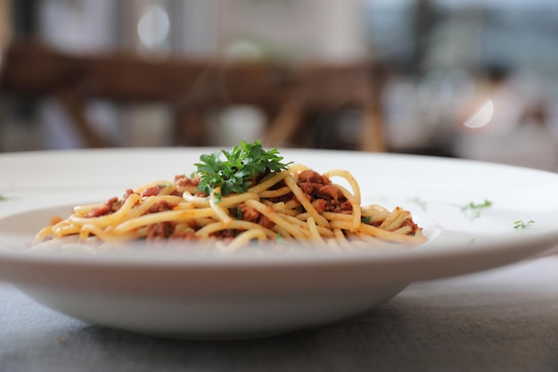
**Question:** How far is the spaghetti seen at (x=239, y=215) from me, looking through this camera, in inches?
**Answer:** 15.4 in.

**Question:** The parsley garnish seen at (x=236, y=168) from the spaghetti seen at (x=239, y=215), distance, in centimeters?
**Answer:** 2.6 cm.

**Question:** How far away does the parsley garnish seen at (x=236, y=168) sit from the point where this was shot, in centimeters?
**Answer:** 41.0 cm.

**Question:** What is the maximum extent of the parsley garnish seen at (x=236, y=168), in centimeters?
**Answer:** 3.4 cm.

